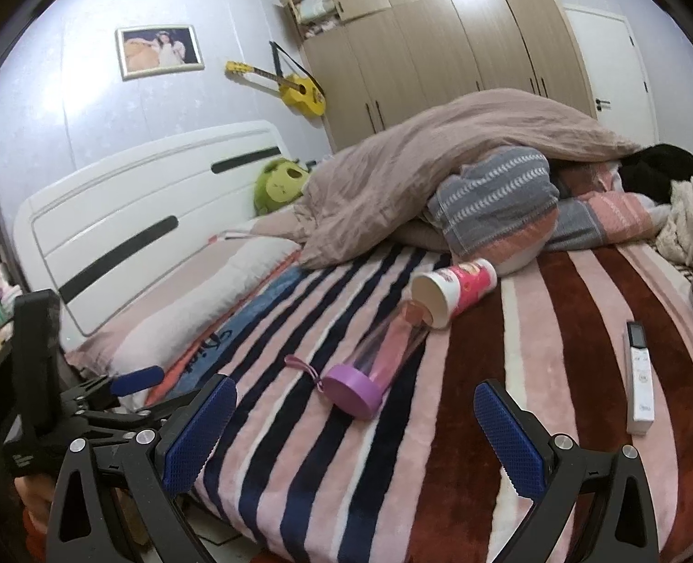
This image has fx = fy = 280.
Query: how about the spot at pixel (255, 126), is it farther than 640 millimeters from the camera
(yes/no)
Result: yes
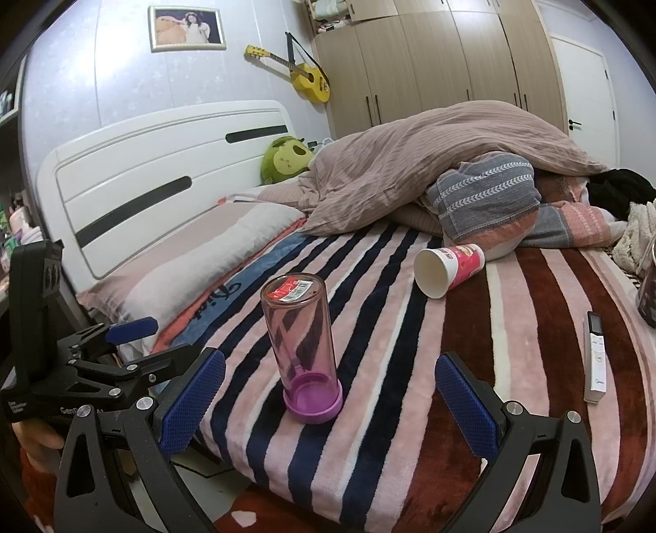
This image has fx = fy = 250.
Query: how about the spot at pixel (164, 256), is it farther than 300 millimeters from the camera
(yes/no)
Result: yes
